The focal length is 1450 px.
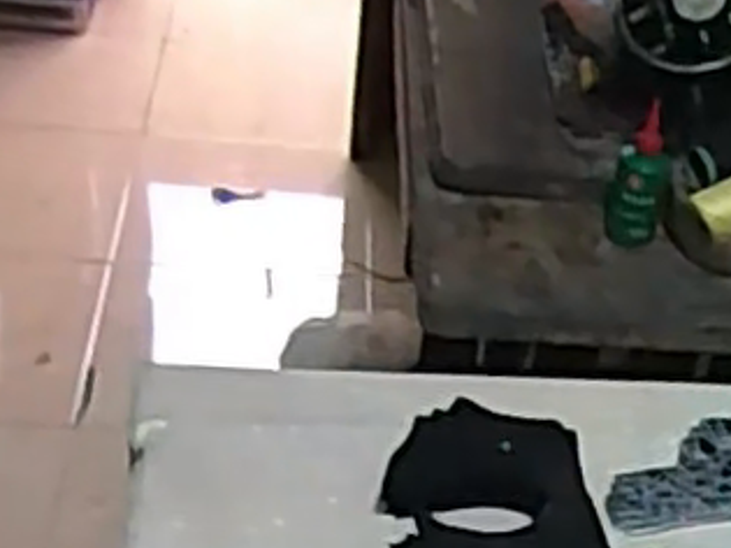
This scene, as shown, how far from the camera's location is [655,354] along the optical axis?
3.557 ft

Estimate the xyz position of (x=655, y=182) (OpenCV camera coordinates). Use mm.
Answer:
(223, -71, 1107)

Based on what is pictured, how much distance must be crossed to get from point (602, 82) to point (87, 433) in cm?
96.2

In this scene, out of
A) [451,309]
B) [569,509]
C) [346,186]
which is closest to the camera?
[569,509]

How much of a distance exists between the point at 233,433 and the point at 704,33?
523 mm

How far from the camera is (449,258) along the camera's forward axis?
1140 millimetres

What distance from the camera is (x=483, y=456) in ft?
2.90

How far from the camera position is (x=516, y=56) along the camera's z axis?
1425 mm

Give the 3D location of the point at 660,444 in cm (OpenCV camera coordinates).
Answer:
(19.1, 11.1, 93.0)

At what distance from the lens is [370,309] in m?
2.07

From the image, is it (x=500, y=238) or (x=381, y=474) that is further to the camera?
(x=500, y=238)

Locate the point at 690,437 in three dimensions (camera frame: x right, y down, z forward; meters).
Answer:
(0.211, 0.107, 0.930)

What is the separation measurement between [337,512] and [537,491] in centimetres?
12.0

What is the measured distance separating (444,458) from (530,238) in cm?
29.8

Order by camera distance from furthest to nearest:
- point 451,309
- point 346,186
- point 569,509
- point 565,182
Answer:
point 346,186 > point 565,182 > point 451,309 > point 569,509

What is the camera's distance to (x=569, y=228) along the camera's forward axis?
114.8 cm

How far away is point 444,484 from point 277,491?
101 mm

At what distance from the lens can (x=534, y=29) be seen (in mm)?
1436

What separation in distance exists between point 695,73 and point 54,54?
1.74 m

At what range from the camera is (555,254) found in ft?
3.68

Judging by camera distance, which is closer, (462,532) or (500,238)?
(462,532)

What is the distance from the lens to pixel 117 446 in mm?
1918

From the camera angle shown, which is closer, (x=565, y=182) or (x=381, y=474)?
(x=381, y=474)
